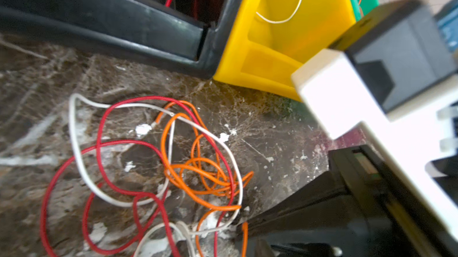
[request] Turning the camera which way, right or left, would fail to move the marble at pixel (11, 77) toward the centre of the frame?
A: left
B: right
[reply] B
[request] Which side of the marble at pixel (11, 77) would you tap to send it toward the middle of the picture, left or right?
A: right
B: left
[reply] B
